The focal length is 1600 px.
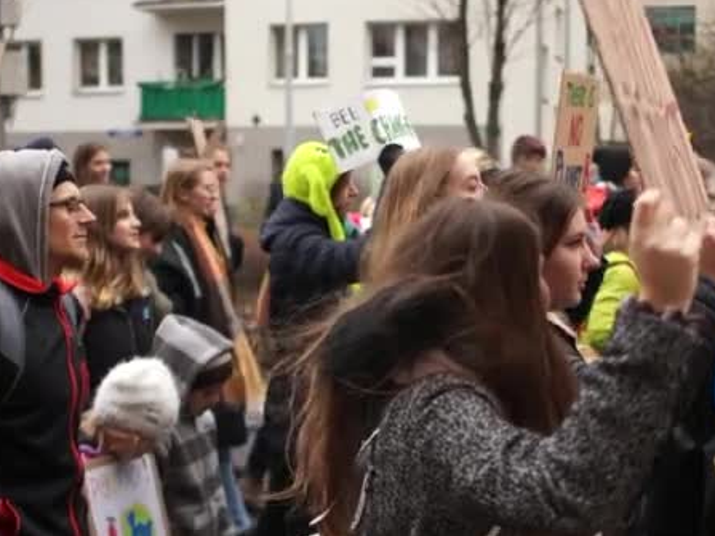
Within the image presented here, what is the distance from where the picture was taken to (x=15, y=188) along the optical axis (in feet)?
14.0

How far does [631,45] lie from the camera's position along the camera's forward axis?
9.47 feet

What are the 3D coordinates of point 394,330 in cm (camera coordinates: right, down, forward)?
(6, 10, 265)

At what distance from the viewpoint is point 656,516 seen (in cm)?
612

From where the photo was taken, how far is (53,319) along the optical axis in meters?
4.26

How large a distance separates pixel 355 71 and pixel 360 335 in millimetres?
38109

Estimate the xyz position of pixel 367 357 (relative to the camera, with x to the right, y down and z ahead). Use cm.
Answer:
(2, 15, 267)

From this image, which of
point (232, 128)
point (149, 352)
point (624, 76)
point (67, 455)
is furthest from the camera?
point (232, 128)

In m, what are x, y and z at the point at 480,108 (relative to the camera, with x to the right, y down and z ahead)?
(3.09, -4.01, 40.15)

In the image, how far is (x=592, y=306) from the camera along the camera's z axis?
20.6ft

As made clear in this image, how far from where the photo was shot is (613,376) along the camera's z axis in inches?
91.6

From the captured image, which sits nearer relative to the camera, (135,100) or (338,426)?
(338,426)

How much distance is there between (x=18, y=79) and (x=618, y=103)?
38.6ft

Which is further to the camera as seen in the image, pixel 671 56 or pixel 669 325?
pixel 671 56

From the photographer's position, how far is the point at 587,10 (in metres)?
2.82

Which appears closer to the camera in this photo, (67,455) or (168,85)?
(67,455)

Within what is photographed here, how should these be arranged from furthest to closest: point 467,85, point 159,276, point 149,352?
point 467,85, point 159,276, point 149,352

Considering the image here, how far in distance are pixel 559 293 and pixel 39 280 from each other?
1435mm

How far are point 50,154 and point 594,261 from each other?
1508 millimetres

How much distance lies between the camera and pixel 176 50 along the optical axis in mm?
44947

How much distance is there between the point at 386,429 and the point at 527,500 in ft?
1.12

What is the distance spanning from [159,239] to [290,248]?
3.67 feet

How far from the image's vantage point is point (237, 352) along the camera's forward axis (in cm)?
808
